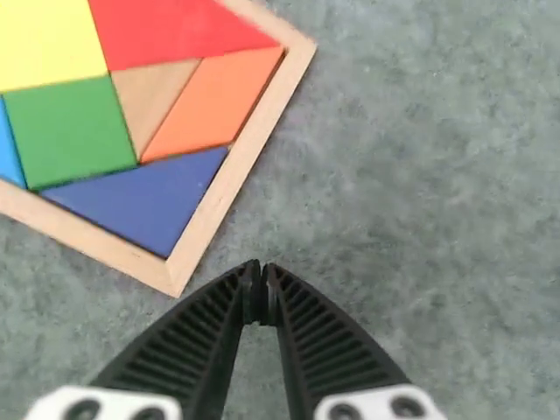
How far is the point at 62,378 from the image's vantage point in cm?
13.8

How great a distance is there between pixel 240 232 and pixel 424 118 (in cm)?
10.4

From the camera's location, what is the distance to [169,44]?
15.3cm

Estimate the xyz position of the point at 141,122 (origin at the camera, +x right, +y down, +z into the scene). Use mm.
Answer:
(-55, -32, 146)

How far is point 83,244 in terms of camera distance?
0.448 feet

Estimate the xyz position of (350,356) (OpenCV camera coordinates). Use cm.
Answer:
(1.4, 3.3, 8.9)

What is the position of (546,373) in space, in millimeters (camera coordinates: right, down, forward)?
(125, 79, 191)

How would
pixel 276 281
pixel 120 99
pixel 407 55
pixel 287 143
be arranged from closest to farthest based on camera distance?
1. pixel 276 281
2. pixel 120 99
3. pixel 287 143
4. pixel 407 55

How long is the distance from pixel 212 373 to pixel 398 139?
137 millimetres

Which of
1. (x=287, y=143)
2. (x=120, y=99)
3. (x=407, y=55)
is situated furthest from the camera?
(x=407, y=55)

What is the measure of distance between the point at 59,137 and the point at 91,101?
17 mm

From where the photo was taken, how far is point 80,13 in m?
0.147

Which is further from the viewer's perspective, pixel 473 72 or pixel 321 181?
pixel 473 72

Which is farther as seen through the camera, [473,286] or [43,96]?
[473,286]

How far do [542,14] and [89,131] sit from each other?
0.781 ft

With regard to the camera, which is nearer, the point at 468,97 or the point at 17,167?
the point at 17,167

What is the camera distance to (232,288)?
0.116 meters

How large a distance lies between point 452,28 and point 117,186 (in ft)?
0.578

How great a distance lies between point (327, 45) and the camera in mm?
180

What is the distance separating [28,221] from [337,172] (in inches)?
4.66

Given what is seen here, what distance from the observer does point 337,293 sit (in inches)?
6.59

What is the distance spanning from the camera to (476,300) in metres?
0.185

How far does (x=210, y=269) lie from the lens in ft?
0.512
